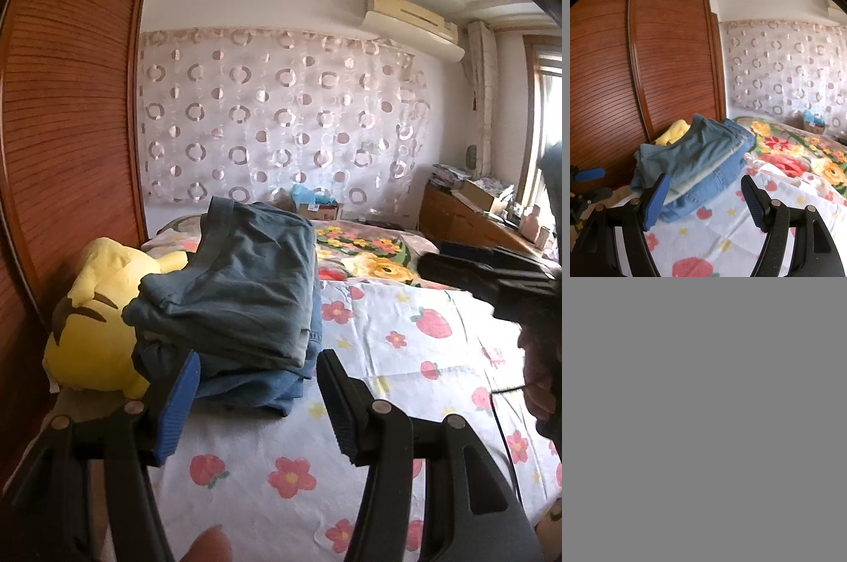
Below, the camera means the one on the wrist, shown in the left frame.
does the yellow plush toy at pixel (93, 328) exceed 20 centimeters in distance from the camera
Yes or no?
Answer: yes
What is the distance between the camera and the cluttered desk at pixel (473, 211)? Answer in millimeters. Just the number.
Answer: 1444
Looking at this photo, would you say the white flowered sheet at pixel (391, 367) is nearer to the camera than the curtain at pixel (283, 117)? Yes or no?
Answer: yes
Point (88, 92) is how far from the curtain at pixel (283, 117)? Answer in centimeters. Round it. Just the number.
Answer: 145
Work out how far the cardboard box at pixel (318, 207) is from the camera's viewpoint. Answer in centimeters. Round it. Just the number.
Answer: 186
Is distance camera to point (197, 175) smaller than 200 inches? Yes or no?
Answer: yes
